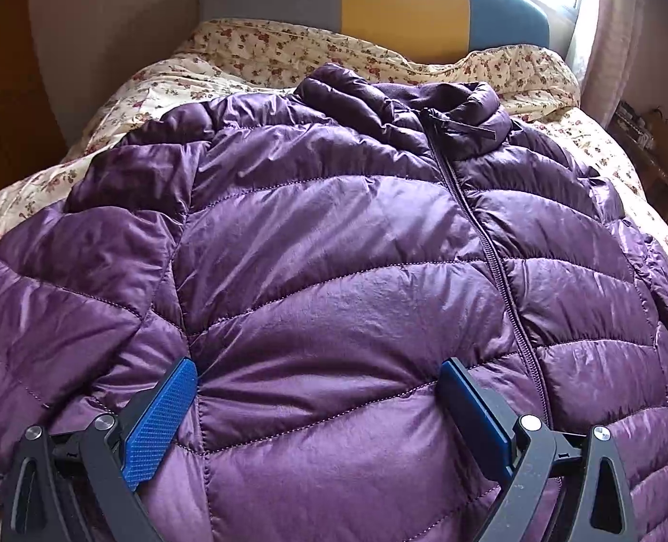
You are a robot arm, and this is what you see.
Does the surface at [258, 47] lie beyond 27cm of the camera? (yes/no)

Yes

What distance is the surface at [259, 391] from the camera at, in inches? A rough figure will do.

I'd estimate 4in.

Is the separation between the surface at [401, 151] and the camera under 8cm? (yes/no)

No

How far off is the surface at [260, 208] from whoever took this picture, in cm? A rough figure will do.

Maybe 13cm.

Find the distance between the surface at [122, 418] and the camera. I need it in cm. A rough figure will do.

The depth is 6cm.

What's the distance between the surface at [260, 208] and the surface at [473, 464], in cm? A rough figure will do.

approx 14cm

